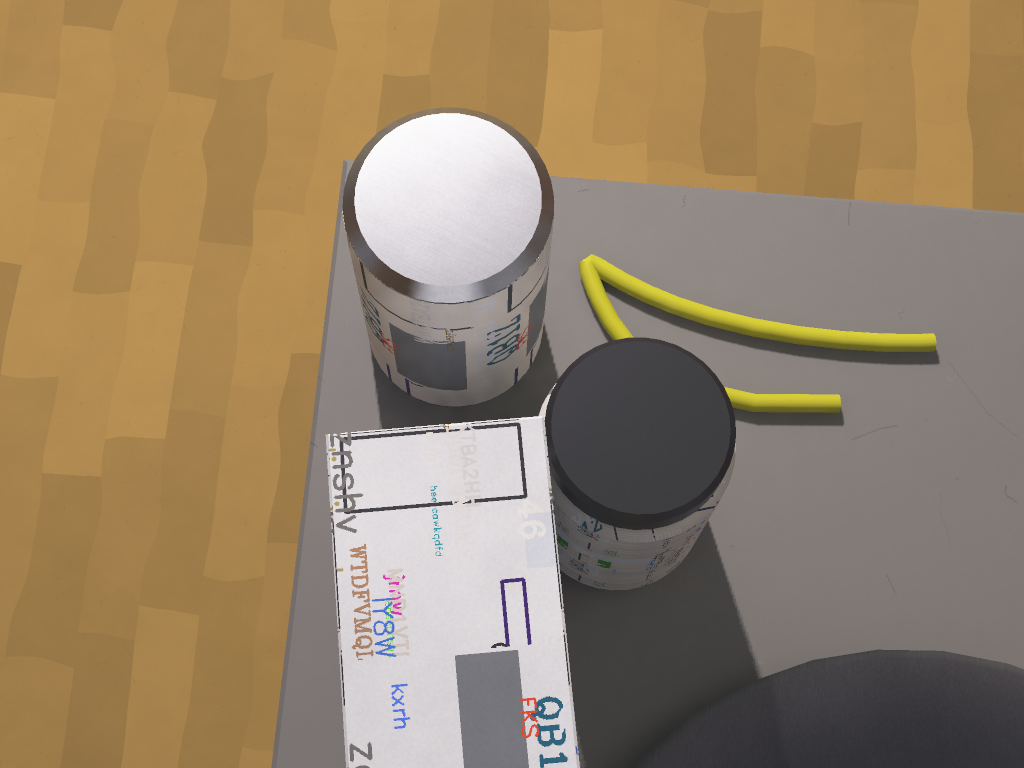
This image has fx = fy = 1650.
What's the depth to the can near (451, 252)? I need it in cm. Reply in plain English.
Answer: Approximately 50.6 centimetres.
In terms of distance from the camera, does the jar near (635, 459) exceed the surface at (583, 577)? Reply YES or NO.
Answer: NO
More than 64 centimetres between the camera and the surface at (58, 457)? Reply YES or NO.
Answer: YES
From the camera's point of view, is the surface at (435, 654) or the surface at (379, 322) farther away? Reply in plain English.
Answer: The surface at (379, 322) is farther.
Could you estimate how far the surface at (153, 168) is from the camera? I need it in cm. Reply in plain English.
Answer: Looks like 151.1 centimetres.
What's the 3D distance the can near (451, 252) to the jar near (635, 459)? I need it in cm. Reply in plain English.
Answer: Straight line: 8.4 centimetres.
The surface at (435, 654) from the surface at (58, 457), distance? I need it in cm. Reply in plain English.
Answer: The distance is about 106.6 centimetres.
